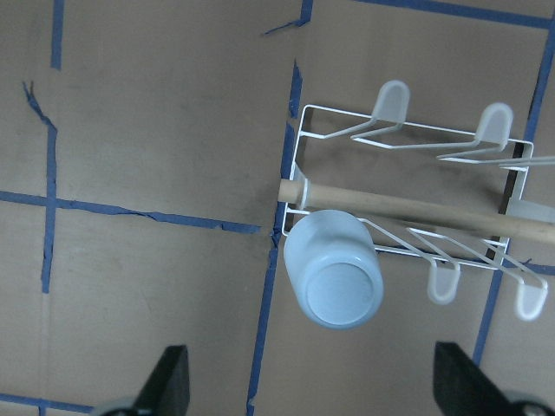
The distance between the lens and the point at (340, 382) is 45cm.
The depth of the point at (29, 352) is 45cm.
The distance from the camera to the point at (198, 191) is 41cm.
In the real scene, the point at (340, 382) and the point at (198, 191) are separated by 26cm, point to point.
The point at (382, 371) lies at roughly 44cm from the camera.
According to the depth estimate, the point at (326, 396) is 45cm from the camera.
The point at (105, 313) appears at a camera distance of 44cm.
